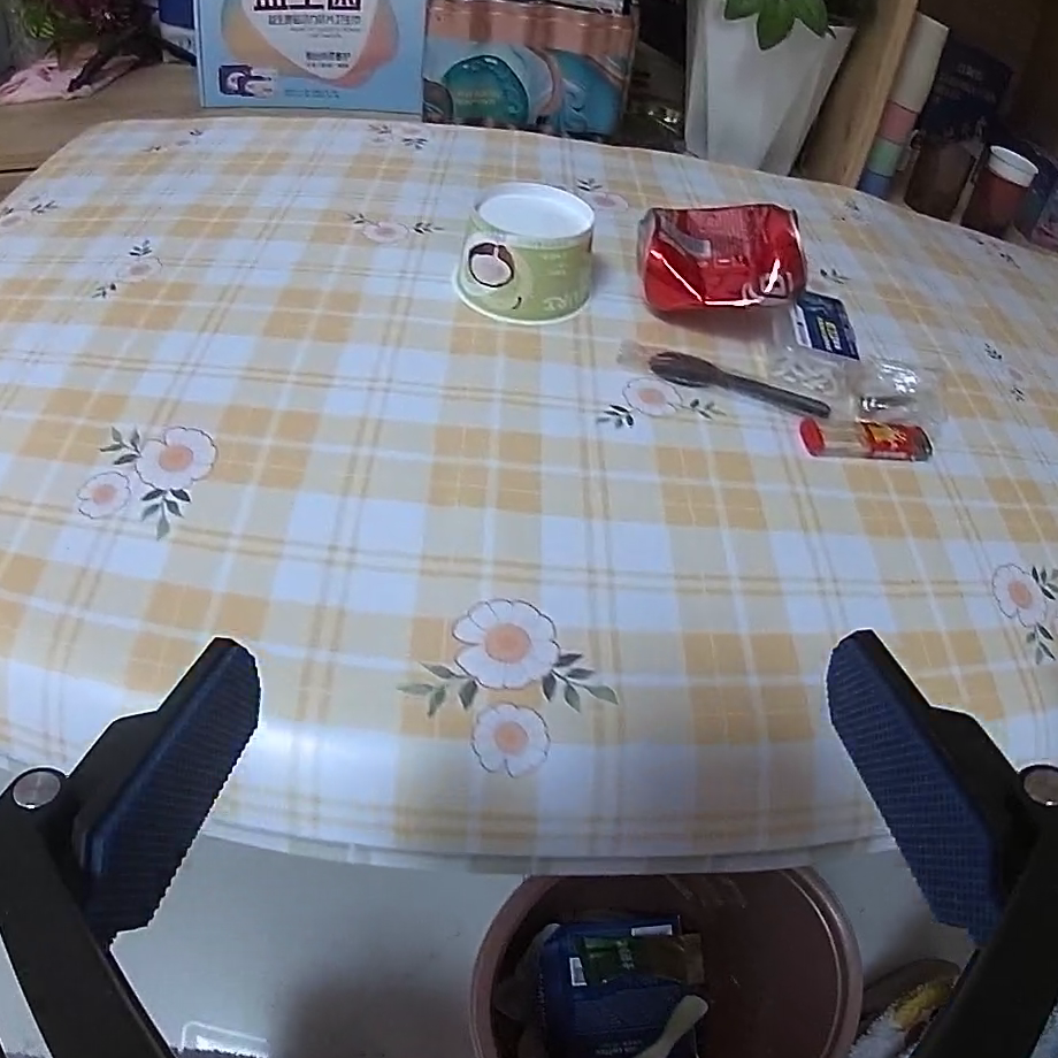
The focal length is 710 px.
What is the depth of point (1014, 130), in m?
0.796
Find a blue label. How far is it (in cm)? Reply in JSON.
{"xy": [820, 340], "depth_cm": 38.6}
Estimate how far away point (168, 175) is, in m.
0.496
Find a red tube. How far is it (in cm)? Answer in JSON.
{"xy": [866, 441], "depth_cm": 36.0}
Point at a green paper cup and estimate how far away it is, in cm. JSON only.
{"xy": [527, 254], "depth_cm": 37.7}
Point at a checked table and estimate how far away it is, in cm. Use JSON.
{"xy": [314, 547], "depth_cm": 27.6}
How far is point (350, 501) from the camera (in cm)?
29.5
